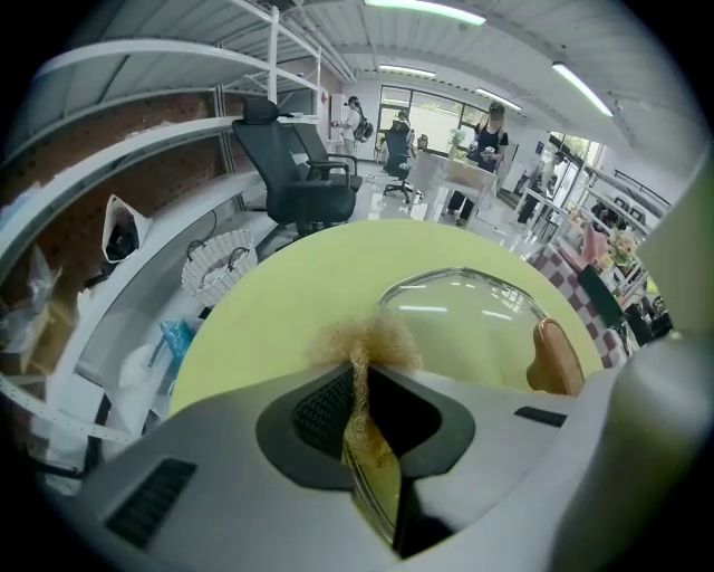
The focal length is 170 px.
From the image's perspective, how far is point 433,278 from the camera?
0.205m

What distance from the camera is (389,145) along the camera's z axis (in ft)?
6.807

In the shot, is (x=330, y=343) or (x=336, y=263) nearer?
(x=330, y=343)

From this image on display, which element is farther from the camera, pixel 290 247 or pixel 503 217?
pixel 503 217

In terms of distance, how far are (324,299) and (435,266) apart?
0.527ft

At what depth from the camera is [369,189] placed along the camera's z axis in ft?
8.921

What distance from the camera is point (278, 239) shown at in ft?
4.875

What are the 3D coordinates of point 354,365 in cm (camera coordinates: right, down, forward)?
(-0.3, 5.3, 9.8)

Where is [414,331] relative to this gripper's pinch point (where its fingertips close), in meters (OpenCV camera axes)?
(0.047, -0.004, 0.047)

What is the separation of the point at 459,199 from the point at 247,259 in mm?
2642

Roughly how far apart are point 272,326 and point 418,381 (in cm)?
13.3

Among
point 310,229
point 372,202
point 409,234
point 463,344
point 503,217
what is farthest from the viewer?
point 503,217

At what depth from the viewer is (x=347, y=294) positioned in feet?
0.595

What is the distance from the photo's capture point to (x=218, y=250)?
0.830 meters

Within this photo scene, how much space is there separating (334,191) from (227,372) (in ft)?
4.436

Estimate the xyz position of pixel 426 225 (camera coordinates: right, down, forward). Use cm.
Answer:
(13.6, -11.0, 31.5)

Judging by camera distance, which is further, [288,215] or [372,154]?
[372,154]

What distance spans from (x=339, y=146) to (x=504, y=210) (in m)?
3.903

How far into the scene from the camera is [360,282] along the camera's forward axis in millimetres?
195

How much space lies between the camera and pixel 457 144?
110.0 centimetres

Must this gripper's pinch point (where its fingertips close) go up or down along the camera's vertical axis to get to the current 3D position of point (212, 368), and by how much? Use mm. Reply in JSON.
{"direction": "down", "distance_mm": 23}

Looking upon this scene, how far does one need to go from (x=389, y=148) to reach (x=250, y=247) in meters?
2.432

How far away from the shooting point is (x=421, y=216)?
2.122m

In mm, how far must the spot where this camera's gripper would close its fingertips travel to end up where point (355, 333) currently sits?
20

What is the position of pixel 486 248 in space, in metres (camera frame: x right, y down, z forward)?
(0.254, -0.063, 0.285)

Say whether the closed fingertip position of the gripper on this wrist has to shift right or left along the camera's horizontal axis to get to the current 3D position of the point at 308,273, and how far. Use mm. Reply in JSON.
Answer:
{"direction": "left", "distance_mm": 68}

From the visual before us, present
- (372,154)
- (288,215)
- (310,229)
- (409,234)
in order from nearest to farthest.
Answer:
(409,234) → (288,215) → (310,229) → (372,154)
